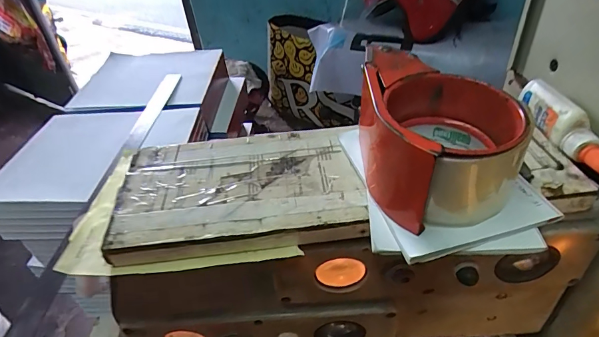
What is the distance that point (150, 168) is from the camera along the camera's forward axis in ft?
0.962

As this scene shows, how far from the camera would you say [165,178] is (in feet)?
0.929

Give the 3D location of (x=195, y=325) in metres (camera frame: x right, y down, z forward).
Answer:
(-0.087, 0.131, 0.324)

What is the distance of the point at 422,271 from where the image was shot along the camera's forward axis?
0.282m

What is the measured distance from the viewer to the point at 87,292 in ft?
1.071

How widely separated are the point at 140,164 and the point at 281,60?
3.231ft

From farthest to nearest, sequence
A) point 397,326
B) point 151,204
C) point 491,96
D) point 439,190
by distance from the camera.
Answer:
1. point 397,326
2. point 151,204
3. point 491,96
4. point 439,190

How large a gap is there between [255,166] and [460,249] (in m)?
0.149

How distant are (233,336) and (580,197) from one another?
28.1 cm

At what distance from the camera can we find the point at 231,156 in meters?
0.299

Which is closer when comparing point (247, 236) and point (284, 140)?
point (247, 236)

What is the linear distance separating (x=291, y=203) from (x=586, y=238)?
20.2 centimetres

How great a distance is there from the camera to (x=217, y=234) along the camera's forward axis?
24.0 cm

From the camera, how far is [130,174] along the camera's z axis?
0.287 metres

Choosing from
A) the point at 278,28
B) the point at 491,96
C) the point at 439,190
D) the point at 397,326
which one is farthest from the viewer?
the point at 278,28

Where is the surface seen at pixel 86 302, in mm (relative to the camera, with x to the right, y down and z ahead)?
(-282, 177, 513)

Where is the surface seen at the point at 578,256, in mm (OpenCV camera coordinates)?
(200, 63, 277)

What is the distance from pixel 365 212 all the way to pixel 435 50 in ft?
2.131

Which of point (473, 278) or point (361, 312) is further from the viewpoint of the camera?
point (361, 312)

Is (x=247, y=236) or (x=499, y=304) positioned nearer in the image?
(x=247, y=236)

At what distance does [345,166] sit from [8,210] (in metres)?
0.356

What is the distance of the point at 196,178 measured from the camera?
0.281m

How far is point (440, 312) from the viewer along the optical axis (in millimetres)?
339
